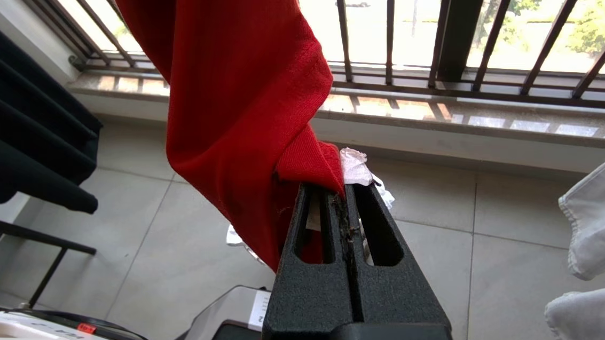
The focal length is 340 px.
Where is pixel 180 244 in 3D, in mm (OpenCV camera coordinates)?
(-497, 305, 1405)

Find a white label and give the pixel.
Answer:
(354, 164)

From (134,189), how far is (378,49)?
4.003 feet

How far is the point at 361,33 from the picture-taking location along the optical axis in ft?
3.495

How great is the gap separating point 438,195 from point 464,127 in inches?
11.16

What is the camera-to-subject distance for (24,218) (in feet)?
5.339

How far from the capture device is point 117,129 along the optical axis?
176.6 centimetres

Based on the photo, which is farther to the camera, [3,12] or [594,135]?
[3,12]

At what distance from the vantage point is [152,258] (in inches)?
55.63

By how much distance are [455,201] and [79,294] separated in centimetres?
154.0

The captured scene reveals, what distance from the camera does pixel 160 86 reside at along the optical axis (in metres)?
1.432

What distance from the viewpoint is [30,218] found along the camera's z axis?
1.650 metres

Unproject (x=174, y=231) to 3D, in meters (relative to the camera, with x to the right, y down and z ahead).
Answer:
(-0.536, 0.257, 1.439)

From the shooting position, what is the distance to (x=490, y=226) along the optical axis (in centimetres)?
113.2

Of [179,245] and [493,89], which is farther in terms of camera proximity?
[179,245]

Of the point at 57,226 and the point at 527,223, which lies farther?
the point at 57,226

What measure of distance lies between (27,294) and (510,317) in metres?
1.853

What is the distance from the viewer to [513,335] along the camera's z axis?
990mm
